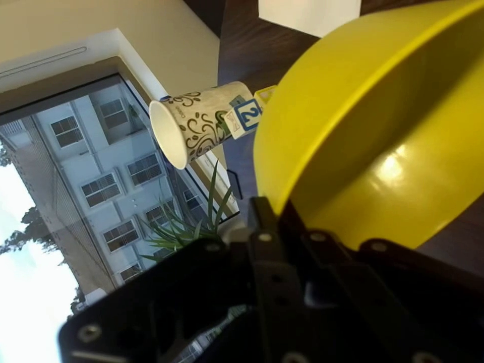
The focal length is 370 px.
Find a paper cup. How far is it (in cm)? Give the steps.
Pixel: (186, 115)
Opposite edges: (197, 92), (210, 149)
Size in the image = sqrt((210 - 197)^2 + (149 - 92)^2) = 58 px
Real size: about 7.0 cm
Depth = focal length * real size / size in the image = 370 * 7.0 / 58 = 44.7 cm
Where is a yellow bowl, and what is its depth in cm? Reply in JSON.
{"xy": [388, 137], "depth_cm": 23.0}
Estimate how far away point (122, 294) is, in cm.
9.8
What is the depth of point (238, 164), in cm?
57.2
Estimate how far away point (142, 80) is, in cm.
145.2
